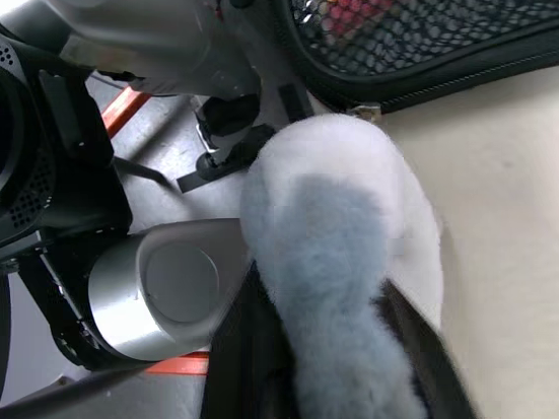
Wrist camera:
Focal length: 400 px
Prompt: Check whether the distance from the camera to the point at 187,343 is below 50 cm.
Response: Yes

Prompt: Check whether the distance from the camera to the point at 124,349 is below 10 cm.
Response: No

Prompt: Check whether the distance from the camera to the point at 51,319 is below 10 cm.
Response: No

